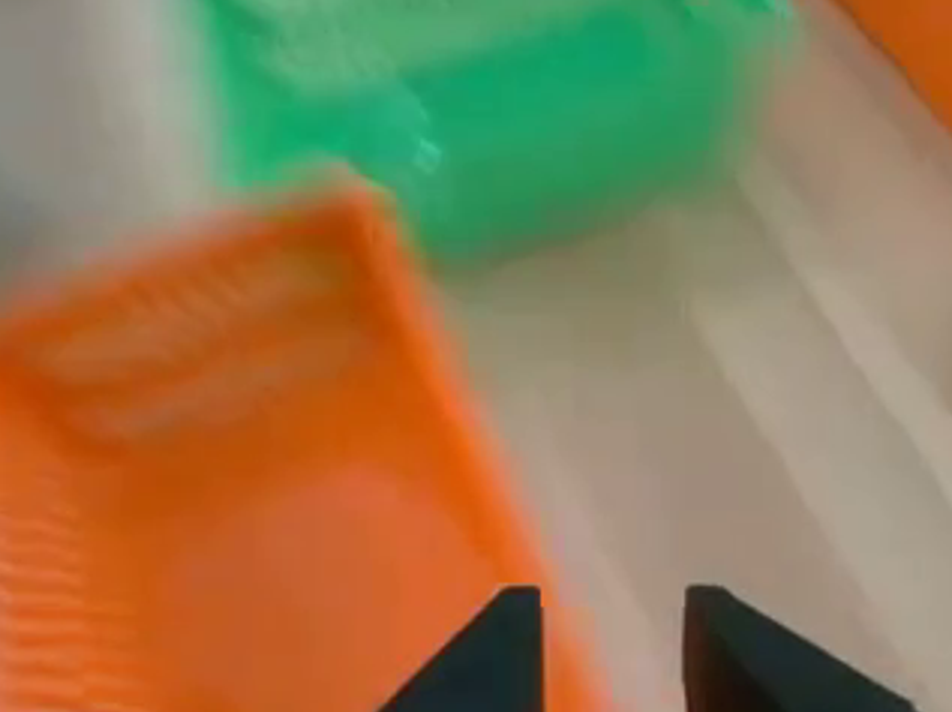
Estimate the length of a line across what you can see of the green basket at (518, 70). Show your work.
Actual size: about 15.2 cm
Edges: (211, 96), (749, 96)
Size in pixels = 749 - 211 = 538 px
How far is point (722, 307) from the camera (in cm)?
27.1
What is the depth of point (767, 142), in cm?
29.9
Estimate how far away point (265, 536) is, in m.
0.253
